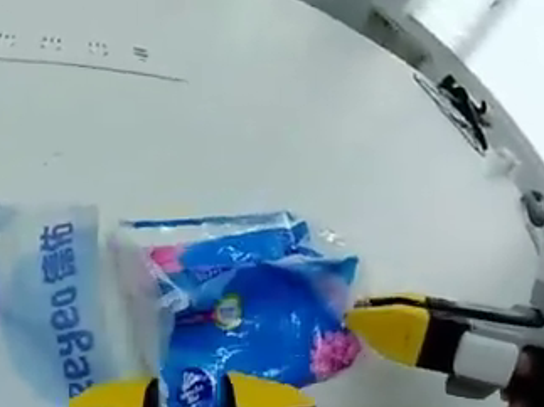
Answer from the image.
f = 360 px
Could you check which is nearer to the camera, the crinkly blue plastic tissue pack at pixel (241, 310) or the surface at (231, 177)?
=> Going with the crinkly blue plastic tissue pack at pixel (241, 310).
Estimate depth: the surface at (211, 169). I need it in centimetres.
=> Close to 24.8 centimetres.
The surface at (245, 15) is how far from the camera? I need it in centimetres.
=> That's 53.4 centimetres.
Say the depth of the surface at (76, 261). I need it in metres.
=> About 0.126 metres from the camera.
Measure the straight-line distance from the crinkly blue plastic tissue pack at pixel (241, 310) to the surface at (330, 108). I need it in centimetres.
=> roughly 33.5 centimetres
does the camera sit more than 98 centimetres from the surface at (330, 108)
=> No.
